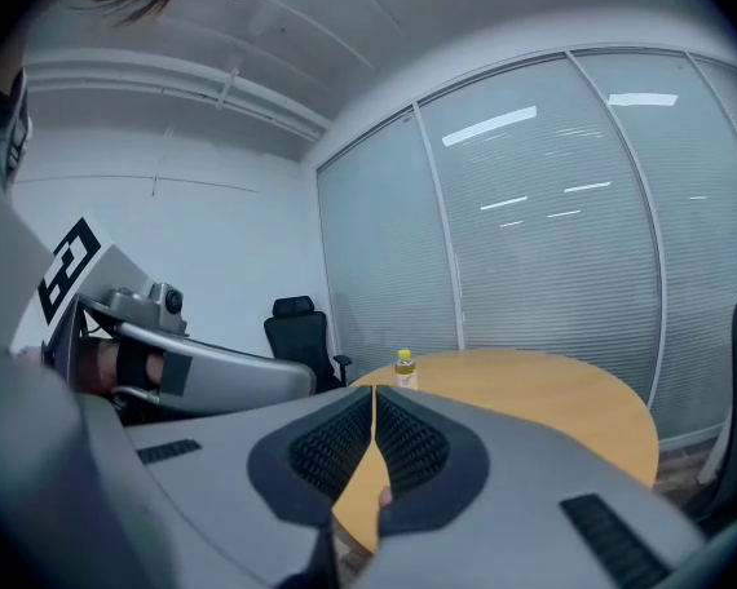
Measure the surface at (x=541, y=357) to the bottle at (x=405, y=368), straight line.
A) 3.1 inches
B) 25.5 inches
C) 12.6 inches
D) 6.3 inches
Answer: B
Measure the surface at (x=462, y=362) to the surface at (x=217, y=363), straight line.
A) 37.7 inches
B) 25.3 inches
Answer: A
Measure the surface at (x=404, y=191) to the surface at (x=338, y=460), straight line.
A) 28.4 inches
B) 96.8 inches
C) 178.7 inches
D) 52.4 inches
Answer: D
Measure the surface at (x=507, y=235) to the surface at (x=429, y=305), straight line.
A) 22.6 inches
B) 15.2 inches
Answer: A
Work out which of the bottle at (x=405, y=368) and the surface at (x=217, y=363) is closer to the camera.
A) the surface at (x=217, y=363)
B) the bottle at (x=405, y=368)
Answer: A
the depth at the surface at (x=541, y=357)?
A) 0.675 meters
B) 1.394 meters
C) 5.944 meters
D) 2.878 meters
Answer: A
